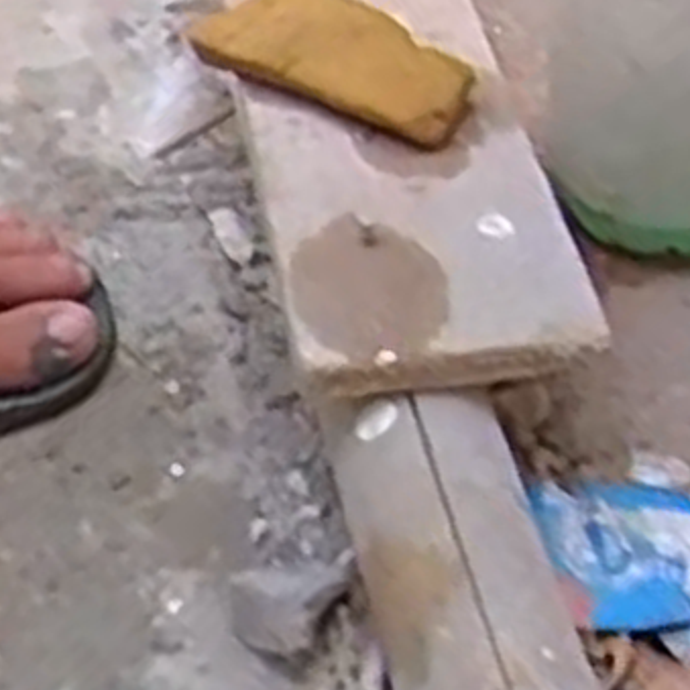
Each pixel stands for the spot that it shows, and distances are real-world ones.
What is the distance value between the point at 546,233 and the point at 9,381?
19.8 cm

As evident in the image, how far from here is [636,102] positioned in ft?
1.795

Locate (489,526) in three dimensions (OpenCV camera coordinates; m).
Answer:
(0.043, 0.054, 0.455)

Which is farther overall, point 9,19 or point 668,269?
point 9,19

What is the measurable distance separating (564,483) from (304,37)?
0.188 m

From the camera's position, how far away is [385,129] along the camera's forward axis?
1.781 ft

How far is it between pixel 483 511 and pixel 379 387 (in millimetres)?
51

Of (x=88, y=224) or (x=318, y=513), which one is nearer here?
(x=318, y=513)

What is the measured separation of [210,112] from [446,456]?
262mm

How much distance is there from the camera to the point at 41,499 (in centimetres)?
53.7

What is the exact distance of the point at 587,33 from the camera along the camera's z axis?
0.538 metres

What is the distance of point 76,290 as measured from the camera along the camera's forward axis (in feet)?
1.889

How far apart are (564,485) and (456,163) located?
11.9 centimetres

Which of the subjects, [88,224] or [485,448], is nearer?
[485,448]

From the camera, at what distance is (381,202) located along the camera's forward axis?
0.519 meters

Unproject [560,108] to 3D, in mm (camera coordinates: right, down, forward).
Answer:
(81, -89, 563)

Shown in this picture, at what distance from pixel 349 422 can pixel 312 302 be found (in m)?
0.040

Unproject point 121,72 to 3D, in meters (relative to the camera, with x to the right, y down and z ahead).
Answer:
(-0.104, -0.127, 0.703)

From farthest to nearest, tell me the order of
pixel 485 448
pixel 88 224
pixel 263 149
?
pixel 88 224 → pixel 263 149 → pixel 485 448

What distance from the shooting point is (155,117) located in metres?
0.676

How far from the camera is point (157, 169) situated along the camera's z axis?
65.2 cm

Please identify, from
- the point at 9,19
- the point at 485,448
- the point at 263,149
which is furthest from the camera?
the point at 9,19

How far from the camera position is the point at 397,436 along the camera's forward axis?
1.560 feet
